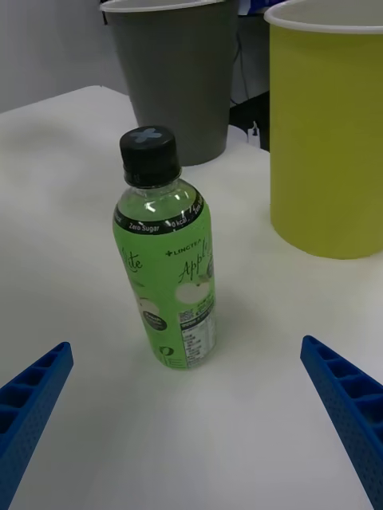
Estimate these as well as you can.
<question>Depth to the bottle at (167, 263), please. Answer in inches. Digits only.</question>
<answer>7.3</answer>
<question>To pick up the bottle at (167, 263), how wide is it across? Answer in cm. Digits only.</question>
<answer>5.9</answer>
